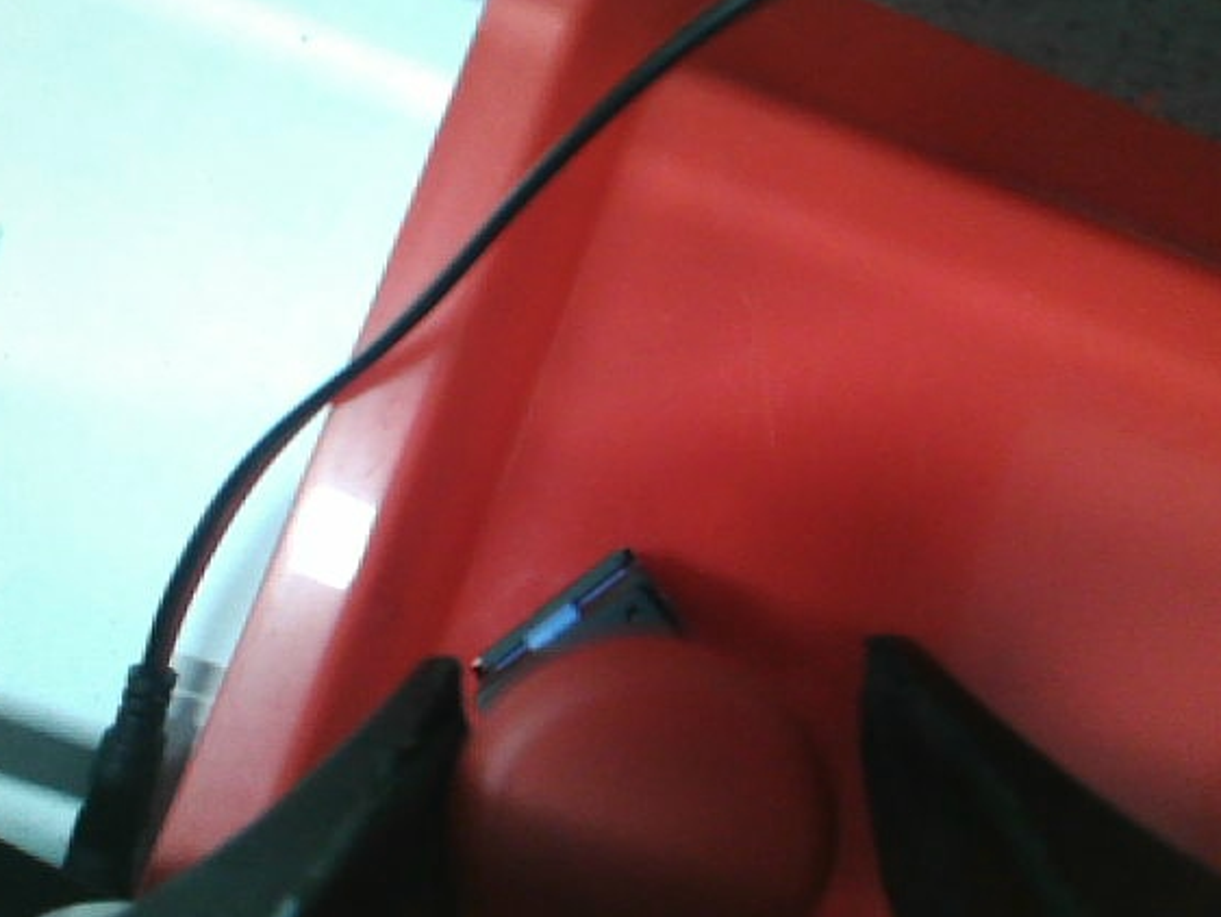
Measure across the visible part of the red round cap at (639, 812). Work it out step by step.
Real size ≈ 3.5 cm
Opposite edges: (457, 812), (831, 812)
Apparent size = 831 - 457 = 374 px
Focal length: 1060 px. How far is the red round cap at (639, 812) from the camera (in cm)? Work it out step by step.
Depth = focal length × real size / apparent size = 1060 × 3.5 / 374 = 9.9 cm
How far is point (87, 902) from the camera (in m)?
0.125
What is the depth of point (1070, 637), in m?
0.185
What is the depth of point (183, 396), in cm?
17.3
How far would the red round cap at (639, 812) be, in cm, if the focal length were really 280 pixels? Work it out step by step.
Depth = focal length × real size / apparent size = 280 × 3.5 / 374 = 2.6 cm
